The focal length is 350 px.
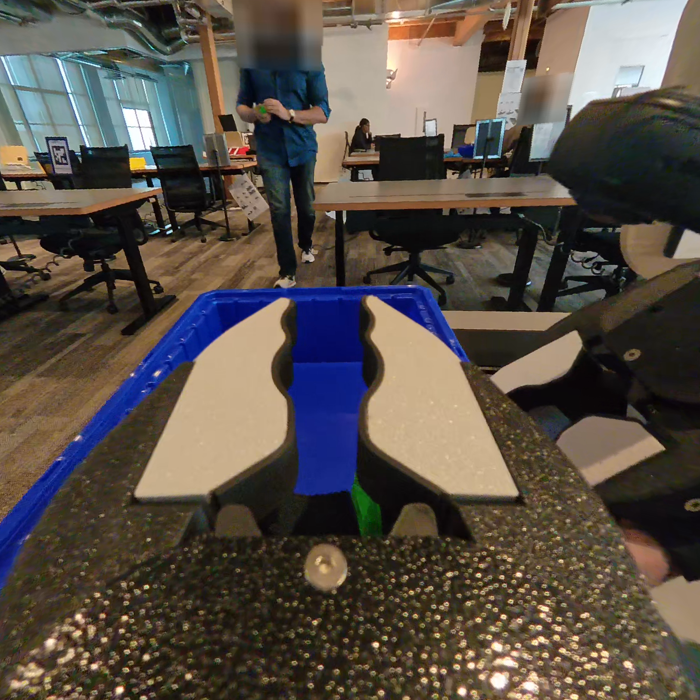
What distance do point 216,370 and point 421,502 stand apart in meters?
0.057

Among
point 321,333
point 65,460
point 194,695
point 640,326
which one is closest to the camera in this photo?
point 194,695

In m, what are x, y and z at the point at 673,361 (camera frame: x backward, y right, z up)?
(-0.131, 0.113, -0.003)

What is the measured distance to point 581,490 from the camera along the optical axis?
6.7cm

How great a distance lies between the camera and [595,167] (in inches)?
3.70

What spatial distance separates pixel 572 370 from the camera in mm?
168

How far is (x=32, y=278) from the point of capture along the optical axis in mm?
2807

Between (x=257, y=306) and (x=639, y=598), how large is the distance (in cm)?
40.3

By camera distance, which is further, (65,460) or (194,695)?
(65,460)

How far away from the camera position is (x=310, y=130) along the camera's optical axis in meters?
2.235

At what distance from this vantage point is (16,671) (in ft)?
0.138

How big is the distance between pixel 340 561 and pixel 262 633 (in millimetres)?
13

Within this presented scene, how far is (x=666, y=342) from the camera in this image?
0.137 m

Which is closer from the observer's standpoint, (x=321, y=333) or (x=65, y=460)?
(x=65, y=460)

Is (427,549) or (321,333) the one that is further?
(321,333)

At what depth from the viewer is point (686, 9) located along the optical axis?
9.80 inches

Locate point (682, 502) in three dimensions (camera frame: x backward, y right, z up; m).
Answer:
(-0.113, 0.098, -0.045)

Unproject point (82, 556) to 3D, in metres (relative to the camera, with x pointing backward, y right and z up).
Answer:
(-0.053, -0.042, -0.032)

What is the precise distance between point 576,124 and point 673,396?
93 millimetres

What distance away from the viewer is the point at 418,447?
0.238ft

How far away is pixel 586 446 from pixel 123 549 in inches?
5.95

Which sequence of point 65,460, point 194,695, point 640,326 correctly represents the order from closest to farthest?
point 194,695 → point 640,326 → point 65,460

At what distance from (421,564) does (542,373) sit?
0.510 ft
